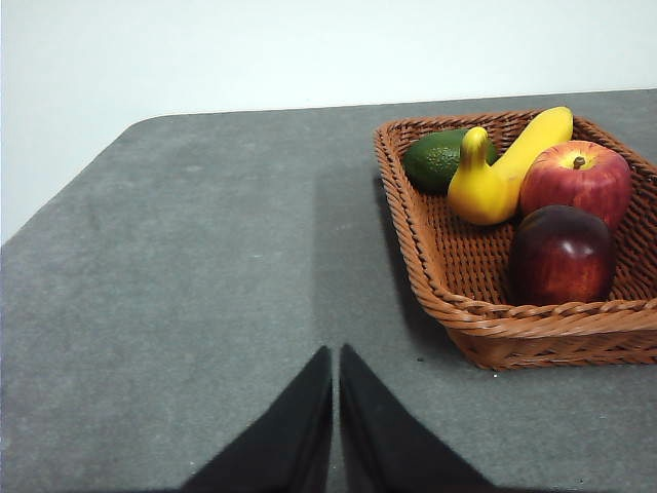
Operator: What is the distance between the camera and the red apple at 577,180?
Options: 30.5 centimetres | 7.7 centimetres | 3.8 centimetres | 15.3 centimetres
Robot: 30.5 centimetres
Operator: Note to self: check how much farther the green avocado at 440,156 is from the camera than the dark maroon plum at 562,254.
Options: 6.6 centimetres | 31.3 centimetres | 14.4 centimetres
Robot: 14.4 centimetres
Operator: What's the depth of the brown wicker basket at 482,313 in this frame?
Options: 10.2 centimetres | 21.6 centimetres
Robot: 21.6 centimetres
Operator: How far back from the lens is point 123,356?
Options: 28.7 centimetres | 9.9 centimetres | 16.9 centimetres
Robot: 28.7 centimetres
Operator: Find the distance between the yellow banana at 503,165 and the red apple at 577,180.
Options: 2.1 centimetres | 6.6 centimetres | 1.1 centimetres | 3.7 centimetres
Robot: 6.6 centimetres
